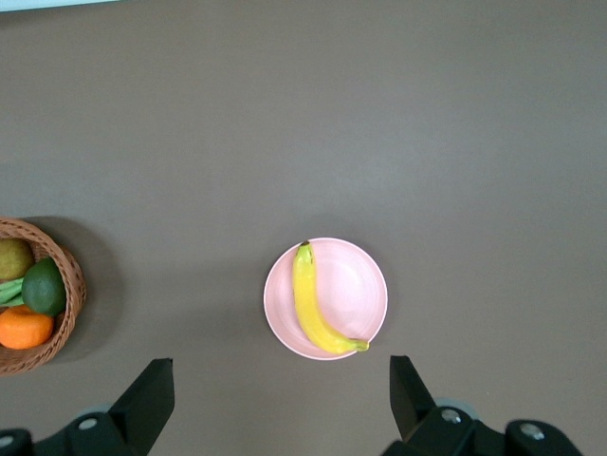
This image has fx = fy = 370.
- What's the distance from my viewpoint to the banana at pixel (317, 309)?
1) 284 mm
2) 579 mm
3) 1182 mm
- 2
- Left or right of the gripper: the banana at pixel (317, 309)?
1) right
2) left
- 1
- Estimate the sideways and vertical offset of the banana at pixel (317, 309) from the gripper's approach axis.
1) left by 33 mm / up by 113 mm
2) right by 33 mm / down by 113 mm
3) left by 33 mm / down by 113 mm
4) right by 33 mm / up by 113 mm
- 2
